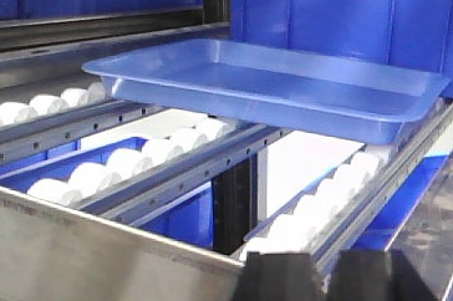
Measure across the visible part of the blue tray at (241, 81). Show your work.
Physical size ≈ 32.4 cm
Endpoints: (101, 58), (428, 112)
Size in the image = √((428 − 101)² + (112 − 58)²) = 331 px
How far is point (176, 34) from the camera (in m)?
0.807
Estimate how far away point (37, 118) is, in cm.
54.3
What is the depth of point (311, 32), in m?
0.769
